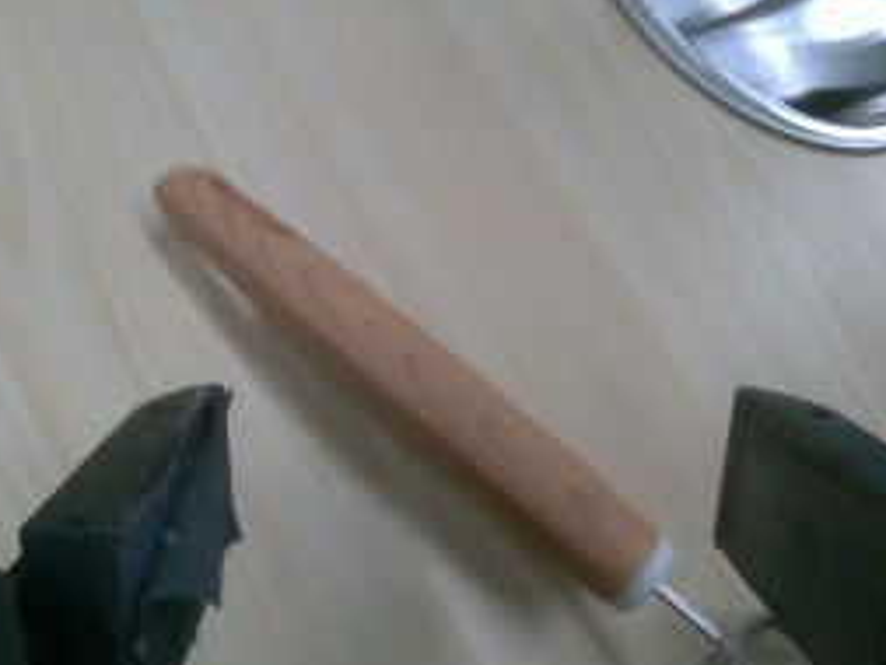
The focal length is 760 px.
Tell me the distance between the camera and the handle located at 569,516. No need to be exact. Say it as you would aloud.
fourteen centimetres
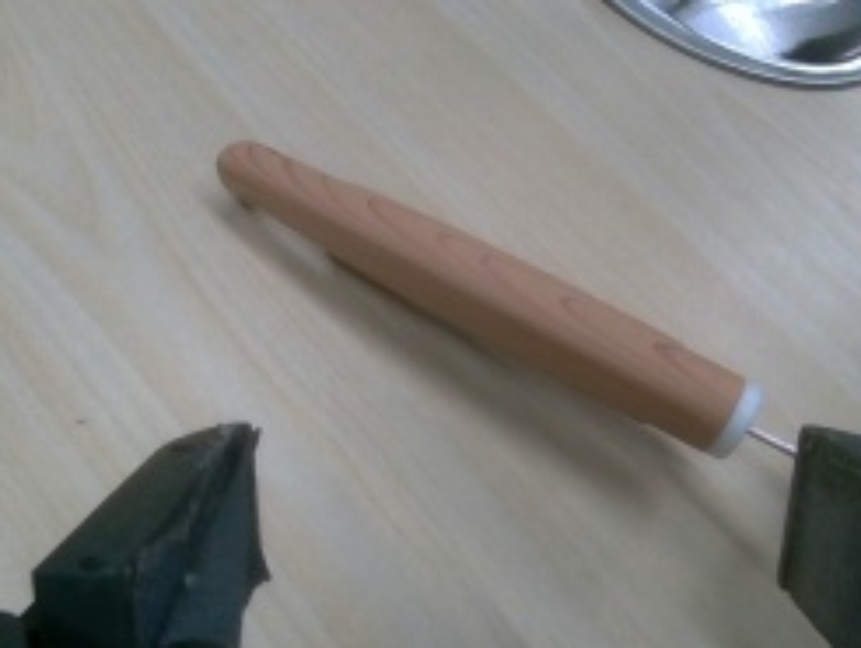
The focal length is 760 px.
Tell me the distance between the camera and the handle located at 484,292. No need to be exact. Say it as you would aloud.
fifteen centimetres
